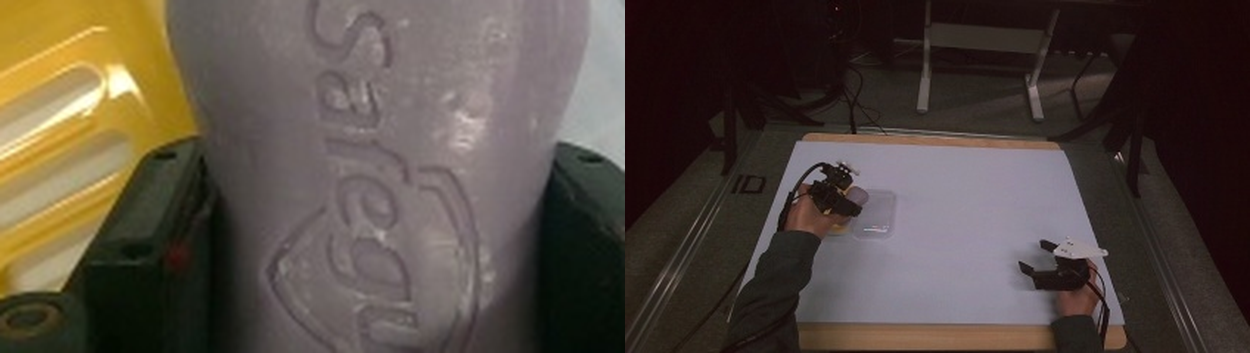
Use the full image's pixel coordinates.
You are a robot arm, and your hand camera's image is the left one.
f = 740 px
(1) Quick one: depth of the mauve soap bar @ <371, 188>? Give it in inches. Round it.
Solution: 3 inches
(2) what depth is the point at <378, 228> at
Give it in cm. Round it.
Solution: 7 centimeters
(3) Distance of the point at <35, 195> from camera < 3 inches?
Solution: no
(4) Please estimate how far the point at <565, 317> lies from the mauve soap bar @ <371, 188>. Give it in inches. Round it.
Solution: 1 inch
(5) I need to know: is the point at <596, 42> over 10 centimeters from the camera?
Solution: yes
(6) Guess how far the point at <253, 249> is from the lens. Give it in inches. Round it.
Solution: 3 inches
